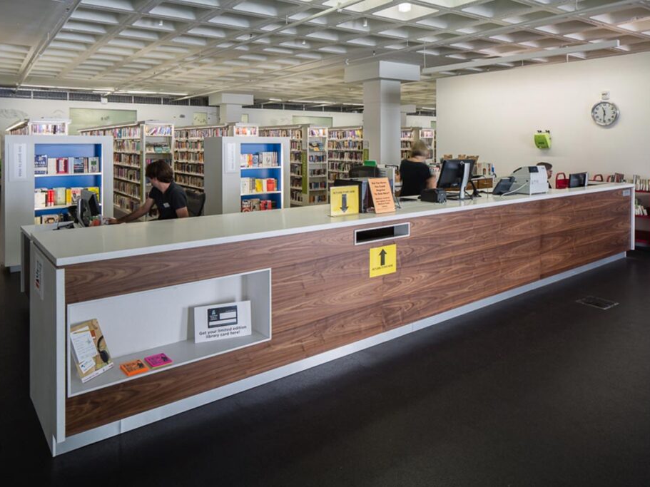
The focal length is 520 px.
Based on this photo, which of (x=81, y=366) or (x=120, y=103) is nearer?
(x=81, y=366)

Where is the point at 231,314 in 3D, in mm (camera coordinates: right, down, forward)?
(-589, 446, 3314)

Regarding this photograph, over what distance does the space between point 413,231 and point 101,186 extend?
5.06 m

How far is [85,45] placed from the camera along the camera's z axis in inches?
416

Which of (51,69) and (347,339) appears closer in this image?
(347,339)

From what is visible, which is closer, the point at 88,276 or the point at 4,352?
the point at 88,276

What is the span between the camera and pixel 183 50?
1102 centimetres

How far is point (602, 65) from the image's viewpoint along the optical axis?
8436 mm

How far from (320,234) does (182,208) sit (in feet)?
6.83

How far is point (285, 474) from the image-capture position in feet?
8.10

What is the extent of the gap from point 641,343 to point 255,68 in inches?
445

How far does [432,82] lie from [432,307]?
12.2 m

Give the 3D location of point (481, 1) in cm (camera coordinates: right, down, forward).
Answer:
(213, -330, 706)

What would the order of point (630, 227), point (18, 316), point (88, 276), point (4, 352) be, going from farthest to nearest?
point (630, 227) → point (18, 316) → point (4, 352) → point (88, 276)

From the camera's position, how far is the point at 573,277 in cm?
625

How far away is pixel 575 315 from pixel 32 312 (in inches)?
173

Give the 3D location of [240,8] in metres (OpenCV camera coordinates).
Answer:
(-1.22, -3.43, 7.65)

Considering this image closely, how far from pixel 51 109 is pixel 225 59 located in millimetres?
10936

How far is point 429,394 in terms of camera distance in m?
3.28

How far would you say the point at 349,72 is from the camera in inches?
489

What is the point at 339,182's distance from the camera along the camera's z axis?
4600mm

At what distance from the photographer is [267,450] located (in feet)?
8.80

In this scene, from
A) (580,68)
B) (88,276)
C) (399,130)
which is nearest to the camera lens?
(88,276)
